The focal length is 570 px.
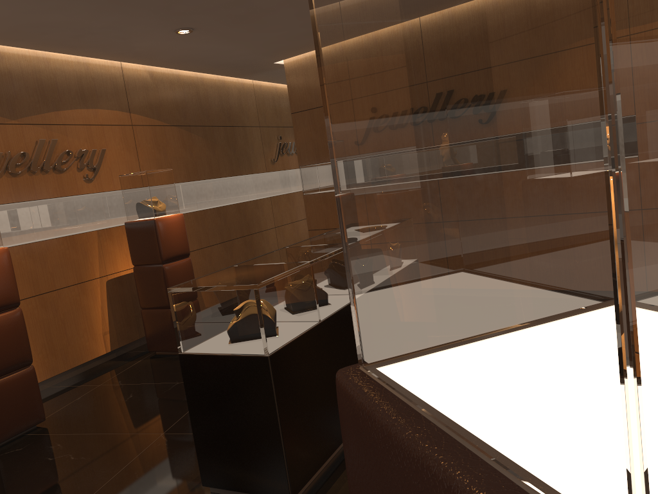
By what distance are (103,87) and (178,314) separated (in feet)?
14.3

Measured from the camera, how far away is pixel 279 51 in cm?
722

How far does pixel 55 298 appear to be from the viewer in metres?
5.77

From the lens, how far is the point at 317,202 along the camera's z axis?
8037 millimetres

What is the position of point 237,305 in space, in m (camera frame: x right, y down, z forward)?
(-0.47, 0.30, 2.94)

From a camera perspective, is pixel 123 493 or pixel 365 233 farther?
pixel 123 493

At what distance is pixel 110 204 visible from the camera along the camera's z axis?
6.47 m

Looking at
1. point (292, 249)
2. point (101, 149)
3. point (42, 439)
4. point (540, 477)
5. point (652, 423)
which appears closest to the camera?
point (652, 423)

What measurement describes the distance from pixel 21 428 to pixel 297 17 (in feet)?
14.8

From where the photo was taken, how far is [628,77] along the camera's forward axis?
271 mm

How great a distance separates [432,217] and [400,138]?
3.0 inches

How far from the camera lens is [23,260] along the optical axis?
18.0ft

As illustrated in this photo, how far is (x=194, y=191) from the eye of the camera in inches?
305

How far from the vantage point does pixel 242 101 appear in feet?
29.2

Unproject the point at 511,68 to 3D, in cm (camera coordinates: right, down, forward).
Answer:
(11, -10, 33)

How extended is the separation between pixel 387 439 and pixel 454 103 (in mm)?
316

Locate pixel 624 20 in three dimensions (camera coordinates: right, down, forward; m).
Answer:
(0.14, -0.11, 0.27)

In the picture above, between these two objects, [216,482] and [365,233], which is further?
[216,482]

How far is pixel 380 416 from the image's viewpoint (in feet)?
1.82

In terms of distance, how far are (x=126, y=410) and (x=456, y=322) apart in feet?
16.0

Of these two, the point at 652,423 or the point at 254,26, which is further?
the point at 254,26

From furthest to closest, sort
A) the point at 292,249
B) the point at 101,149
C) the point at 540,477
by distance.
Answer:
the point at 101,149 → the point at 292,249 → the point at 540,477

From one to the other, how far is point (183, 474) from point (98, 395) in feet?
6.78
